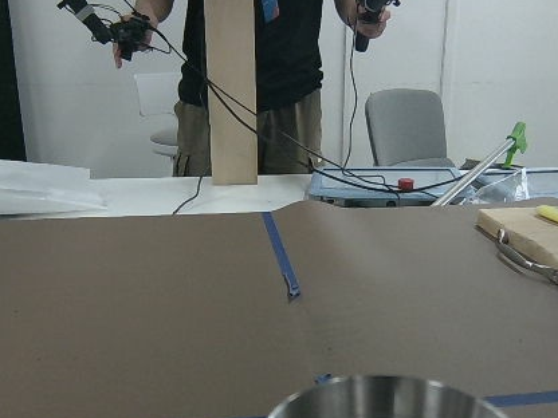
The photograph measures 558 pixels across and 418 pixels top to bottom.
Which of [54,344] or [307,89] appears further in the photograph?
[307,89]

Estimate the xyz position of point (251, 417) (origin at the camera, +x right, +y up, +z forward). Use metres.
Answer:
(-0.014, -0.108, 0.319)

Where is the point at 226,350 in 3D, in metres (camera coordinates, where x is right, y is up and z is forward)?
(-0.033, -0.089, 0.391)

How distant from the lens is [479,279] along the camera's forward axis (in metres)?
0.499

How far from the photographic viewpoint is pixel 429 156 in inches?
88.49

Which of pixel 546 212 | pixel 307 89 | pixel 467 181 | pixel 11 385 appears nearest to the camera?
pixel 11 385

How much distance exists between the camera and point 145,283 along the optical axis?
0.500 m

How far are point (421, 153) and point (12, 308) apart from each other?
1902 mm

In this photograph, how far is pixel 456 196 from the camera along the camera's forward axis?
1.070 m

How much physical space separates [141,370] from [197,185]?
956 millimetres

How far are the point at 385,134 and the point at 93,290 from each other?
1692mm

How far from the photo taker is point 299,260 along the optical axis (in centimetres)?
54.7

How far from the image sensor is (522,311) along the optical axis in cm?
43.7

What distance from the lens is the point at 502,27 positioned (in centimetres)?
254.5

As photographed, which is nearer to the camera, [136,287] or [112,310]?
[112,310]

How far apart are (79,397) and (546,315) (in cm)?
31.2

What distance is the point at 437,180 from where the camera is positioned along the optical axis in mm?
1186

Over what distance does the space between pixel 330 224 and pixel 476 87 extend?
7.112ft

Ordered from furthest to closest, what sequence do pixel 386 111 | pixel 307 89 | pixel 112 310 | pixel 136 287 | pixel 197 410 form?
pixel 386 111 → pixel 307 89 → pixel 136 287 → pixel 112 310 → pixel 197 410

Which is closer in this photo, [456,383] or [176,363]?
[456,383]

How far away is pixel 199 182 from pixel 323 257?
0.823m

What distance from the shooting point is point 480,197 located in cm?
97.3

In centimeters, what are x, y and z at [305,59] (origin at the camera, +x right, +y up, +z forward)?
(6.7, 37.4, 158.7)
